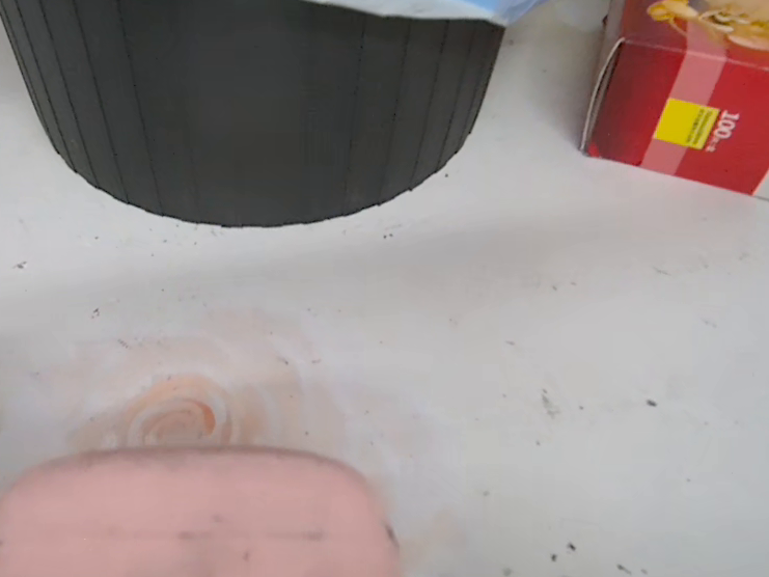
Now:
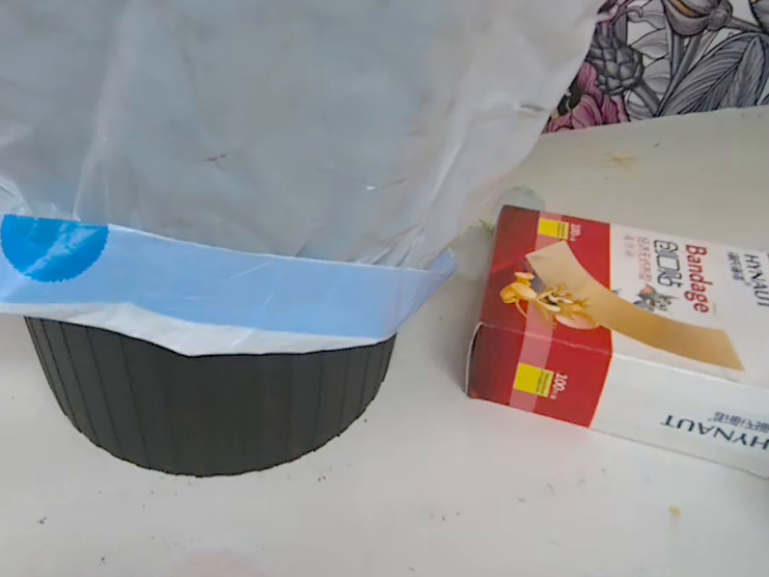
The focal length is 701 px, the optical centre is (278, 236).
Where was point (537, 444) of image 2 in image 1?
[681, 212]
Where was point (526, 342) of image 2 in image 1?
[686, 65]
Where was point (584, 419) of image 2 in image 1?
[750, 181]
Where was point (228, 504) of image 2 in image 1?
[264, 259]
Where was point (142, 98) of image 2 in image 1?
out of view
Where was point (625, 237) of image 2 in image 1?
out of view
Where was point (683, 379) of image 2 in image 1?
out of view
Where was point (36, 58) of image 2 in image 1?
out of view
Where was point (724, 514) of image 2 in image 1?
out of view
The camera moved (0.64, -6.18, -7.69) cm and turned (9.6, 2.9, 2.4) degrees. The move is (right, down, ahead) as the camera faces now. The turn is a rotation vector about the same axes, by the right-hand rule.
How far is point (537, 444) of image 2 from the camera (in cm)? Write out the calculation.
Same point in image 1: (681, 212)
Lens distortion: small, but non-square pixels can throw off triangulation
Estimated depth ≈ 31.8 cm
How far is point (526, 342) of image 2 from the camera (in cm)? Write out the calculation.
Same point in image 1: (686, 65)
Lens distortion: small, but non-square pixels can throw off triangulation
Estimated depth ≈ 31.2 cm
